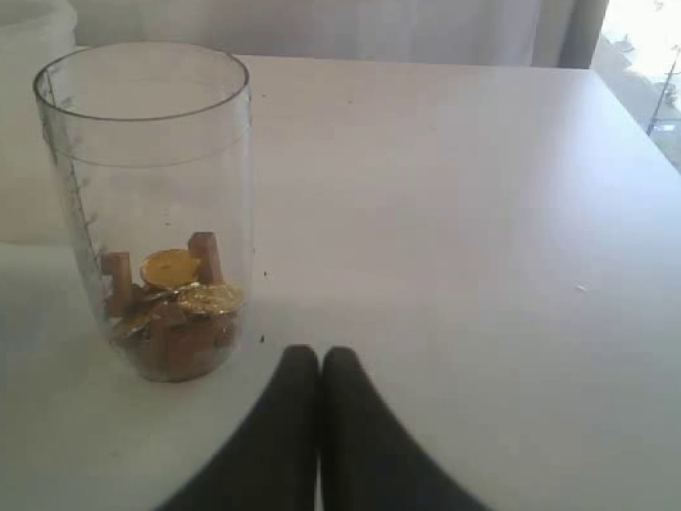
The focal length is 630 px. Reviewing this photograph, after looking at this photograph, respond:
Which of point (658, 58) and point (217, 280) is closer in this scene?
point (217, 280)

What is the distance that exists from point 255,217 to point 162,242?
19.5 centimetres

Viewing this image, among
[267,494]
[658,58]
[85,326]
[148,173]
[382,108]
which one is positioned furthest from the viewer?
[658,58]

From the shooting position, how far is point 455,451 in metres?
0.310

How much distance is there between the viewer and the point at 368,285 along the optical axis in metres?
0.407

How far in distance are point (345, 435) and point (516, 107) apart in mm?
613

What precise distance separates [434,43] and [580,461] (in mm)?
598

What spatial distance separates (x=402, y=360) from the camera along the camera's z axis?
356 mm

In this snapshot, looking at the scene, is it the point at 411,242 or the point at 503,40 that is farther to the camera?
the point at 503,40

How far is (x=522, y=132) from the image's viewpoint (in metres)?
0.598

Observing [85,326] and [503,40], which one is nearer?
[85,326]

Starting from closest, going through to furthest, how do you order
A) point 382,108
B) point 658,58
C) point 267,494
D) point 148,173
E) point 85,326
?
point 267,494
point 148,173
point 85,326
point 382,108
point 658,58

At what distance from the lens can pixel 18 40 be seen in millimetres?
355

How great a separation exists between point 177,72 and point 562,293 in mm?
270

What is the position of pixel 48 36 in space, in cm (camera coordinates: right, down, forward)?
(-17.3, -12.9, 36.8)

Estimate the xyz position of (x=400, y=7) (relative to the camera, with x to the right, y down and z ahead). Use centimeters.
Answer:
(7.1, -29.6, 75.5)

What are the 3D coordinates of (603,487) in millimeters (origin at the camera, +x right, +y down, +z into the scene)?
(120, 106, 300)

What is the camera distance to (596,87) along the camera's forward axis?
0.698 m

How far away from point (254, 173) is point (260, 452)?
0.448 meters

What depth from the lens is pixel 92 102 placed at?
0.282 metres

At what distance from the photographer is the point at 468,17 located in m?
0.777

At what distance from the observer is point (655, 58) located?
1.686 m

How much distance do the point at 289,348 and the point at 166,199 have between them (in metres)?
0.129
